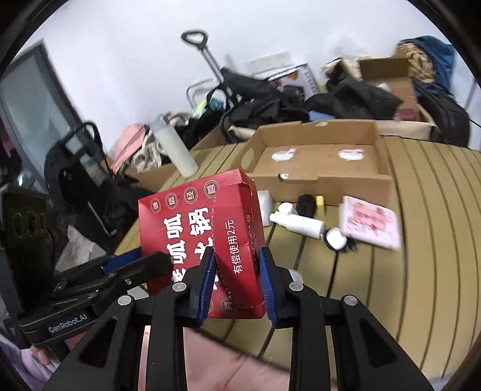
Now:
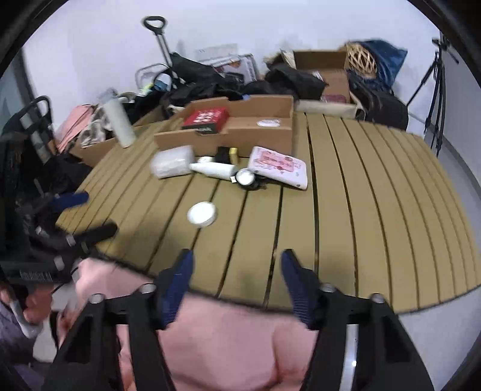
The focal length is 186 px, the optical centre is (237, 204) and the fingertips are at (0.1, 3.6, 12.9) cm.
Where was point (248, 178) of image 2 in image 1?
[339, 241]
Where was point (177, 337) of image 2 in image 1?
out of view
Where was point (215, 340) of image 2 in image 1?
out of view
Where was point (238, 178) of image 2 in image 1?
[328, 239]
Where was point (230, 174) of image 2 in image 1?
[319, 233]
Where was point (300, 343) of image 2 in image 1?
out of view
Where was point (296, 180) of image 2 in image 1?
[389, 242]
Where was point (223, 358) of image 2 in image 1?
out of view
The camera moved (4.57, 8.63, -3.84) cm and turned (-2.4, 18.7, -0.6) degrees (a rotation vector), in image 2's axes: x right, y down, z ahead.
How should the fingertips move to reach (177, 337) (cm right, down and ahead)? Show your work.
Same point in image 1: out of view, so can't triangulate
Depth ≈ 16.6 cm
Right of the camera ≈ -6.9 cm
Down from the camera ≈ 15.5 cm
From the fingertips = (right, down, depth) - fingertips = (-6.9, 15.5, 16.6) - (0.1, 3.6, 12.9) = (-7.0, 11.9, 3.7) cm
Between the fingers? no
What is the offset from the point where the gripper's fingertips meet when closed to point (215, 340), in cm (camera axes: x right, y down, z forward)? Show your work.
Same point in image 1: out of view, so can't triangulate
Depth ≈ 15.5 cm
Right of the camera ≈ -2.3 cm
Down from the camera ≈ 14.2 cm
From the fingertips = (right, down, depth) - fingertips = (-2.3, 14.2, 15.5) - (0.1, 3.6, 12.9) = (-2.4, 10.6, 2.6) cm
Between the fingers? no
